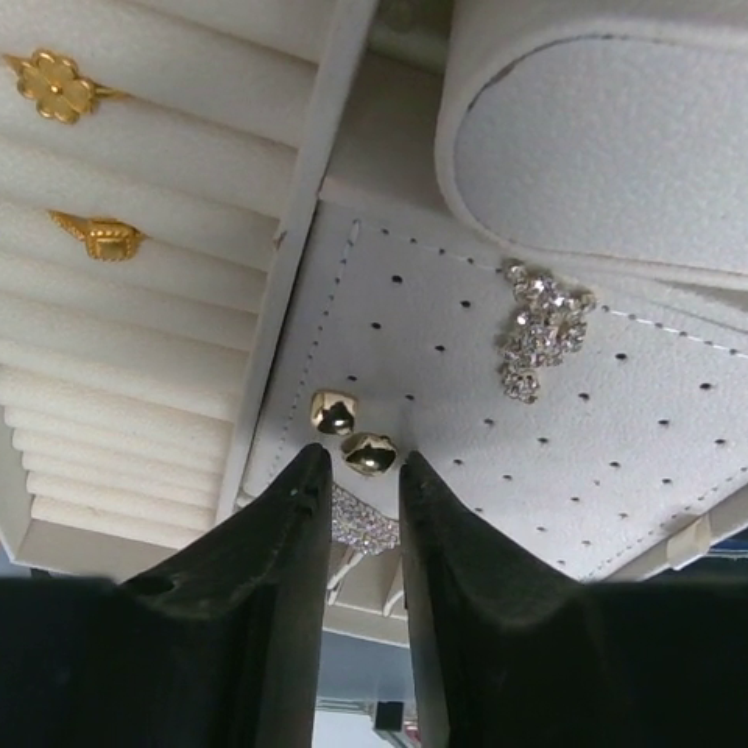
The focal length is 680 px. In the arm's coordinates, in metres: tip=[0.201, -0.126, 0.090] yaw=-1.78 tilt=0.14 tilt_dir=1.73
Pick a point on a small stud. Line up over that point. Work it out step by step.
Small stud: at (332, 404)
Going straight down, the gripper lands at: (362, 460)
Offset right in the picture ≈ -0.007 m
Offset up in the picture ≈ 0.017 m
Picture right, in the arm's axes = (cos(yaw), sin(yaw)) = (cos(-1.78), sin(-1.78)) = (-0.208, -0.978)
Picture up, in the arm's axes = (-sin(yaw), cos(yaw)) = (0.978, -0.208)
Move = offset right × picture right + offset up × picture up = -0.007 × (-0.208, -0.978) + 0.017 × (0.978, -0.208) = (0.018, 0.003) m
Goal = tip + move = (0.201, -0.126) + (0.018, 0.003) = (0.219, -0.123) m
Length of the move = √(0.018² + 0.003²) = 0.018 m
Lined up to begin with (within 0.02 m)? 0.018 < 0.02, so yes
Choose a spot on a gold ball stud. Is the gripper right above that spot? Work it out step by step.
Gold ball stud: at (368, 448)
Going straight down, the gripper lands at: (362, 460)
Offset right in the picture ≈ 0.001 m
Offset up in the picture ≈ 0.005 m
Picture right, in the arm's axes = (cos(yaw), sin(yaw)) = (cos(-1.78), sin(-1.78)) = (-0.208, -0.978)
Picture up, in the arm's axes = (-sin(yaw), cos(yaw)) = (0.978, -0.208)
Move = offset right × picture right + offset up × picture up = 0.001 × (-0.208, -0.978) + 0.005 × (0.978, -0.208) = (0.005, -0.002) m
Goal = tip + move = (0.201, -0.126) + (0.005, -0.002) = (0.206, -0.128) m
Length of the move = √(0.005² + (-0.002)²) = 0.005 m
Lined up (within 0.02 m)? 0.005 < 0.02, so yes
